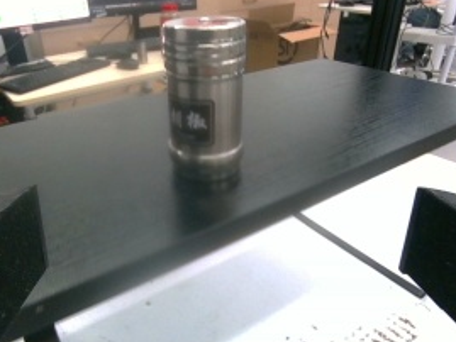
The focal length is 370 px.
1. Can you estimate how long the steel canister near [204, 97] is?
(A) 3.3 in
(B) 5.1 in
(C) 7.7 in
A
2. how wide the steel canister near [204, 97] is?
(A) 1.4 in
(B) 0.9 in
A
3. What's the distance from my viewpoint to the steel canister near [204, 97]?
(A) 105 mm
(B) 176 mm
B
